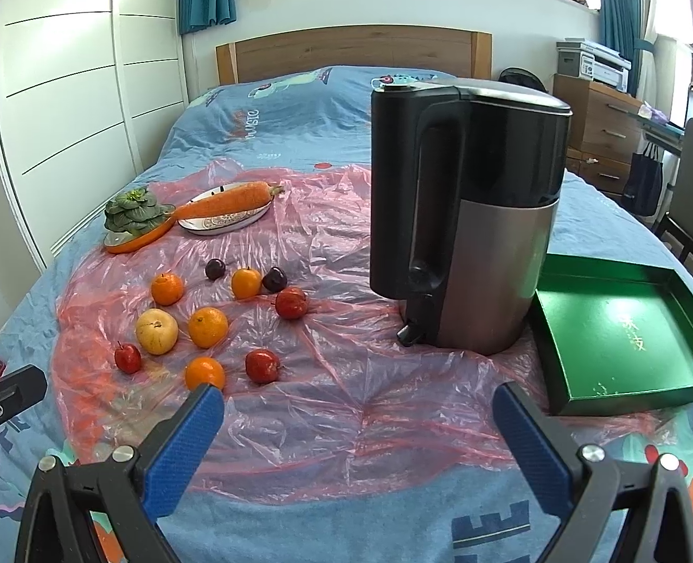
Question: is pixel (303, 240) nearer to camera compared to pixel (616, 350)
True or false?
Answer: False.

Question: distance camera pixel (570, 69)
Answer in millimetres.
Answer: Approximately 1181 mm.

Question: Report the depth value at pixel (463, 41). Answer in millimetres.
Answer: Approximately 1303 mm.

